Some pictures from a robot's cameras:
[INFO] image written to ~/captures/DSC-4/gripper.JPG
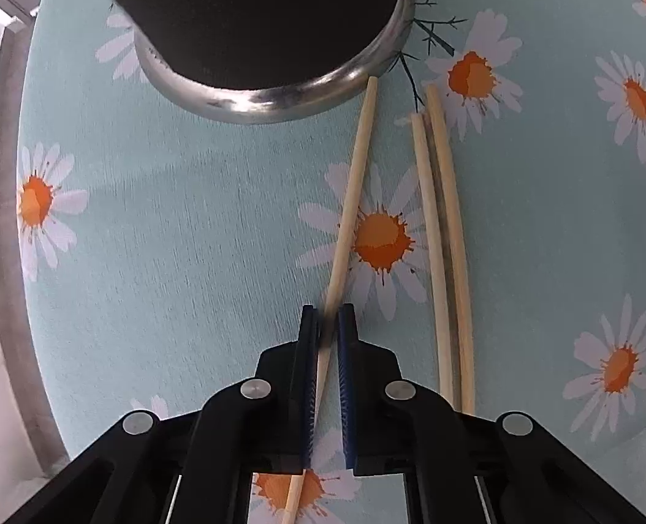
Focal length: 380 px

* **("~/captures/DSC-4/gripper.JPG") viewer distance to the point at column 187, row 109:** 13.0 cm
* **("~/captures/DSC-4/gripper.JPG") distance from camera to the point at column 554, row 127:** 12.9 cm
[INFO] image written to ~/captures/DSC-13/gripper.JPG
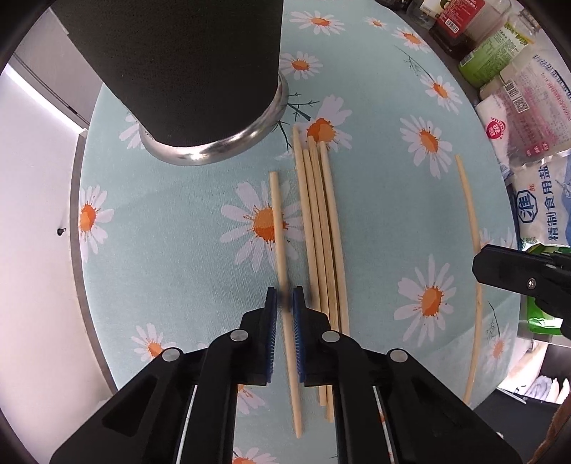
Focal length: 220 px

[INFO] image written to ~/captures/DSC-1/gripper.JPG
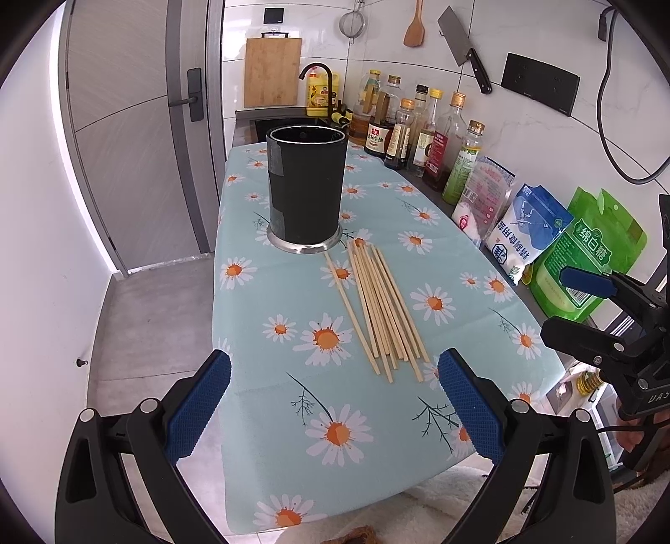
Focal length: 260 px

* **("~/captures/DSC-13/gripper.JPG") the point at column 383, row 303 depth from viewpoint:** 13.4 cm
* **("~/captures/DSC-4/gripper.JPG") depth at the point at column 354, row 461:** 7.1 cm
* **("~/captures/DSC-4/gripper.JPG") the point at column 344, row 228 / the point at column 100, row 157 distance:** 10.3 cm
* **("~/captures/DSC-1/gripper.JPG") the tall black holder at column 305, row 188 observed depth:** 30.8 cm
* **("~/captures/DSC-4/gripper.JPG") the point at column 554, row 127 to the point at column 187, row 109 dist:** 15.0 cm
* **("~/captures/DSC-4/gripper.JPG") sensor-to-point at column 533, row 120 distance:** 12.9 cm
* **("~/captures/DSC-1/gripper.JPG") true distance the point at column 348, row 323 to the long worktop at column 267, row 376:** 11.1 cm
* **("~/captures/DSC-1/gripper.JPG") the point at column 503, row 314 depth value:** 32.7 cm
